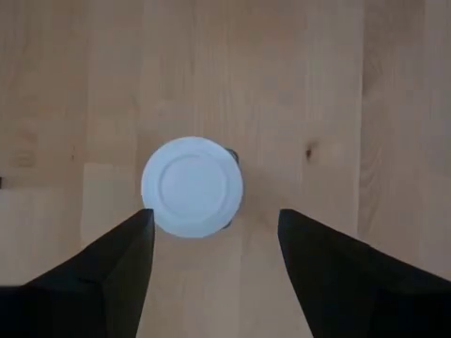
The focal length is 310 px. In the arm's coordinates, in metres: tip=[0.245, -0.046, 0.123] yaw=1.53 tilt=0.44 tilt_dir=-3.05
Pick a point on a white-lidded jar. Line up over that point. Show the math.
White-lidded jar: pixel (193, 186)
Where the gripper would land: (217, 221)
Offset right in the image ≈ -0.010 m
Offset up in the image ≈ 0.015 m
Image right, in the arm's axes = (cos(yaw), sin(yaw)) = (cos(1.53), sin(1.53)) = (0.041, 0.999)
Image up, in the arm's axes = (-sin(yaw), cos(yaw)) = (-0.999, 0.041)
Move = offset right × image right + offset up × image up = -0.010 × (0.041, 0.999) + 0.015 × (-0.999, 0.041) = (-0.015, -0.009) m
New position = tip + move = (0.245, -0.046) + (-0.015, -0.009) = (0.230, -0.055) m
Distance to move = √((-0.015)² + (-0.009)²) = 0.017 m
Lined up to begin with (within 0.02 m)? 0.017 < 0.02, so yes
